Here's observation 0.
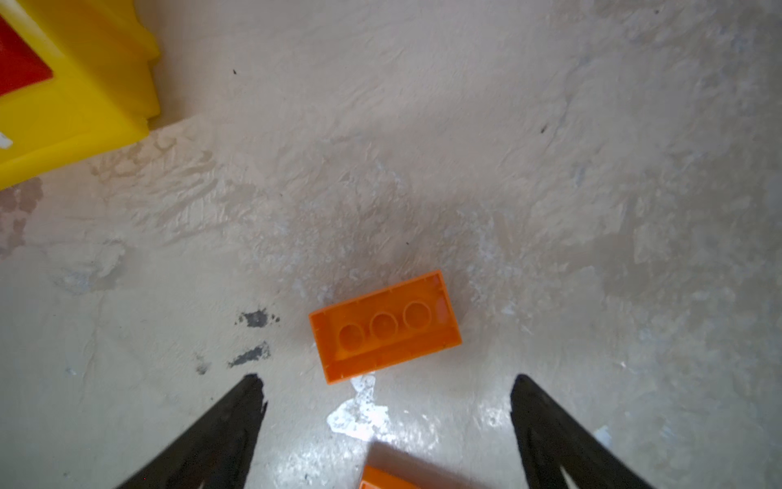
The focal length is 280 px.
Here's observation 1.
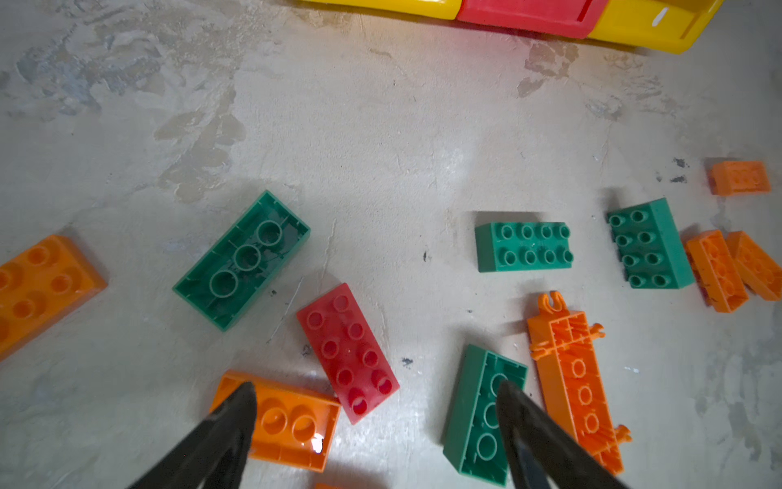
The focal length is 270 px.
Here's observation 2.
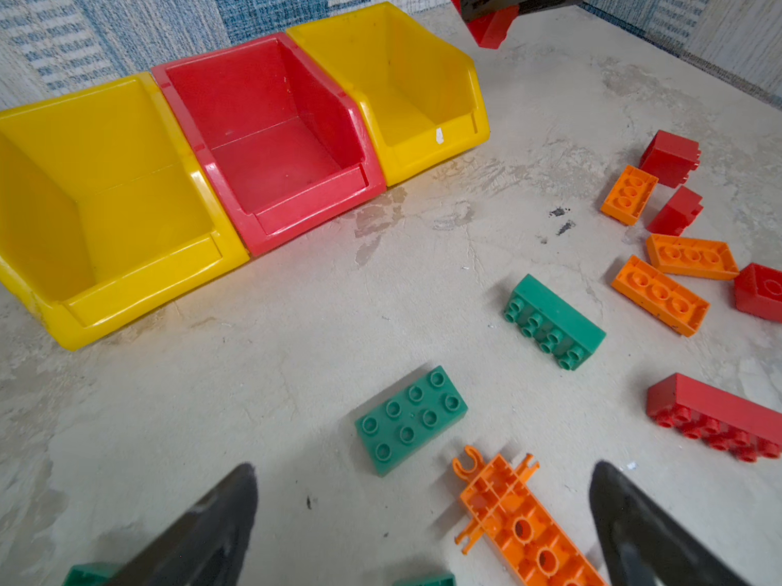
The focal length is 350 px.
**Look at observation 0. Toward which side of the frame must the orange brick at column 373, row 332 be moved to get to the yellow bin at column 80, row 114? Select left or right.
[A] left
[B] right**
A

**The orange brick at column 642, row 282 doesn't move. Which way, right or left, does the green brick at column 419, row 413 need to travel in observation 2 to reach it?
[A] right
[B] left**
A

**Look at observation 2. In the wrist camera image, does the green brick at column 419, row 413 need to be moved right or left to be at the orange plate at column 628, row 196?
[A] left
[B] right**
B

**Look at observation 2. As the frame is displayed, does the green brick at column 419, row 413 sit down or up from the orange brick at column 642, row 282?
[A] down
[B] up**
A

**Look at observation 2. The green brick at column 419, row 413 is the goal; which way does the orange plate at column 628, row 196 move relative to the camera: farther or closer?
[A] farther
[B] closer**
B

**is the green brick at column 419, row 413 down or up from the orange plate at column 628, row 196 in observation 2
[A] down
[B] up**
A

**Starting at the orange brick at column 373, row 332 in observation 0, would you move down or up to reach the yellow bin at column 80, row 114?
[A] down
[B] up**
B

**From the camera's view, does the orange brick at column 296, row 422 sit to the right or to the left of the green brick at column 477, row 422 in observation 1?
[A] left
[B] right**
A

